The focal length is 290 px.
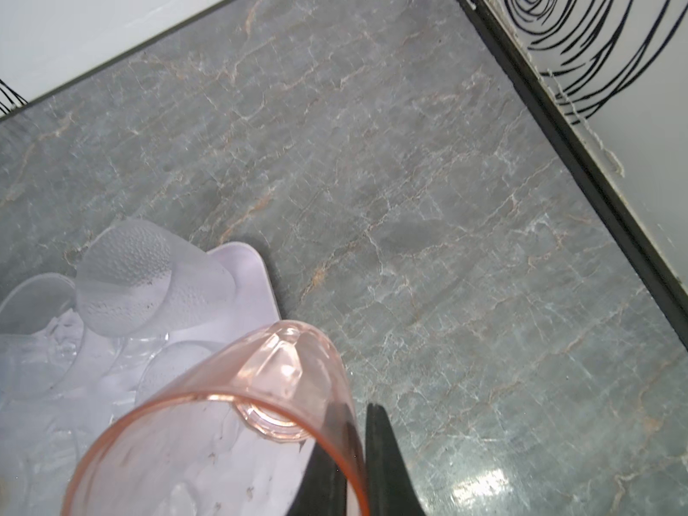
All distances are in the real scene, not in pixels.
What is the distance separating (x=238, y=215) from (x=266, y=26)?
0.235m

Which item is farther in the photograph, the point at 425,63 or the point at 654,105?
the point at 425,63

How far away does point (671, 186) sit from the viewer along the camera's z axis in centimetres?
24.2

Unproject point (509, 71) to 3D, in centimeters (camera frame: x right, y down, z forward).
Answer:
(17.7, -18.5, 30.0)

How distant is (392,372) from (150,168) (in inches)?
13.62

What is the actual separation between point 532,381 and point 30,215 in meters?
0.574

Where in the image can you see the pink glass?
(217, 425)

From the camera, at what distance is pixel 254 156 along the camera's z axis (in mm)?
327

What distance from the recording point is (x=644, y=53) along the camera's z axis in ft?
0.738

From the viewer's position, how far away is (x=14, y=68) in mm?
406

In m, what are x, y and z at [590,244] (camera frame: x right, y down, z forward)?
(0.216, -0.011, 0.245)

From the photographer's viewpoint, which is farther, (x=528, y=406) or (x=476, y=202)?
(x=476, y=202)

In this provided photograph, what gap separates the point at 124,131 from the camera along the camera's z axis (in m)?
0.369

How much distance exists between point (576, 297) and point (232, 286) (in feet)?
1.016

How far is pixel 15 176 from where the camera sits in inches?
15.15

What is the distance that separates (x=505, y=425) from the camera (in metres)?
0.230

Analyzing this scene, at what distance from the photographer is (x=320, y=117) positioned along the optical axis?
322 millimetres

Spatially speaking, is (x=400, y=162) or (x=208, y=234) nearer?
(x=400, y=162)
